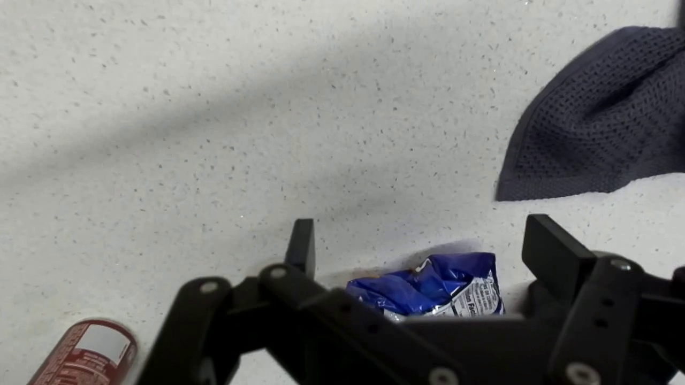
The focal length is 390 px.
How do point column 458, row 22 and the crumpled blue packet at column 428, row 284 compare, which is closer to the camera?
Point column 458, row 22
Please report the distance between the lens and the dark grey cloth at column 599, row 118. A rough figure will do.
259 millimetres
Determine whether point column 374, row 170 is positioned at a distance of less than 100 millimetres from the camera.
No
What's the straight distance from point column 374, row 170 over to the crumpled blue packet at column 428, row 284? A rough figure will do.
92 millimetres
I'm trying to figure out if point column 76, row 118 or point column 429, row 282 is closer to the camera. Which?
Point column 76, row 118
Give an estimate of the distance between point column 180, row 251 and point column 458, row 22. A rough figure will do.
245 millimetres
